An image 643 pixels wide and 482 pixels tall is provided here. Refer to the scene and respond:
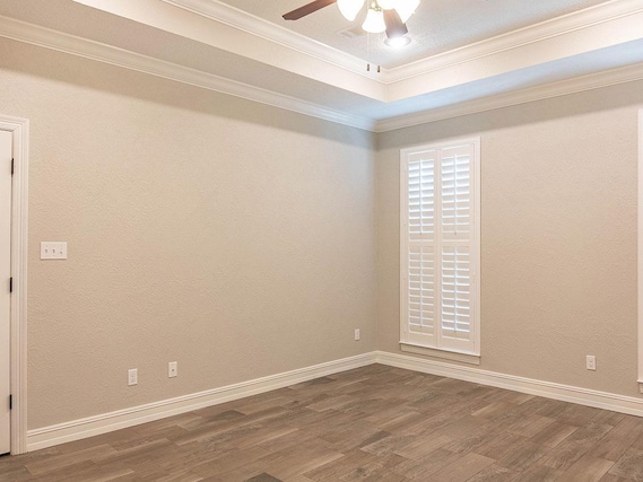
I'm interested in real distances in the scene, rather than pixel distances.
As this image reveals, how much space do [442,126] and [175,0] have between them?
115 inches

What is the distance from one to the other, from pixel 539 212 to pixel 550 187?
0.79 ft

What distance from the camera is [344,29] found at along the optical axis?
151 inches

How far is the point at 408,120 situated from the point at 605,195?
218 cm

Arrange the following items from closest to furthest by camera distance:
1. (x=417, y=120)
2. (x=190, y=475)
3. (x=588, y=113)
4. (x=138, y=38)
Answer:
(x=190, y=475) < (x=138, y=38) < (x=588, y=113) < (x=417, y=120)

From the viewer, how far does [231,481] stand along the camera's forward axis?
282 cm

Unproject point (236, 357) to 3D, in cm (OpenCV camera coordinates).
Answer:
(-76, 104, 434)

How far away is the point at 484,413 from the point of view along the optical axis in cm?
390

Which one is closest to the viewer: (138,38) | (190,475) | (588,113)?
(190,475)

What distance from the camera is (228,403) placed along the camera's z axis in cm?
421

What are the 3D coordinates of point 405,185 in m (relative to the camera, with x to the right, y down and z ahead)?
(0.94, -0.62, 5.41)

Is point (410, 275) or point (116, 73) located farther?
point (410, 275)

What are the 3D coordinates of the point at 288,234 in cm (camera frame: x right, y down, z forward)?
(-32, -7, 479)

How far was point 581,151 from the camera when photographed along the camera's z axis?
412cm

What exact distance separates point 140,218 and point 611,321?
3.89 meters

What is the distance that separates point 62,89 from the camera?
11.2ft

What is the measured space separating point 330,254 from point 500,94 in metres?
2.31

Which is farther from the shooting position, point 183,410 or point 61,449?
point 183,410

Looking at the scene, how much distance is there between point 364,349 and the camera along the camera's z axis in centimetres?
555

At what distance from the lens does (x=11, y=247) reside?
126 inches

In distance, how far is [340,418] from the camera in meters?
3.84

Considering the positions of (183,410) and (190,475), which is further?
(183,410)

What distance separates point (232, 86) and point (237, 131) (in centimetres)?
39
